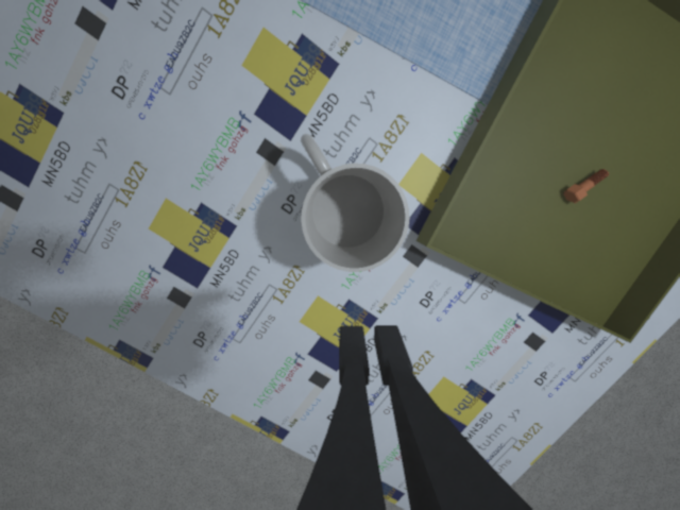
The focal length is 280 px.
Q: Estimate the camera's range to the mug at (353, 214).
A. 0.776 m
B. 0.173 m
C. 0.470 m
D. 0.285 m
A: D.
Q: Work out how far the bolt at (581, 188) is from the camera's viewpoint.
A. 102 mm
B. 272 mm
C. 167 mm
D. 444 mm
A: B.
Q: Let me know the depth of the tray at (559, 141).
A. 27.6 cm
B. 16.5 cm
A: A.
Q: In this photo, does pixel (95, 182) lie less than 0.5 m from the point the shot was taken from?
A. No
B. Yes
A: B.
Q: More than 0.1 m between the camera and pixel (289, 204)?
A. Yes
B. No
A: A.
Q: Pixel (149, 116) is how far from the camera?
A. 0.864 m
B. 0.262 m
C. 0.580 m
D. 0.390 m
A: B.
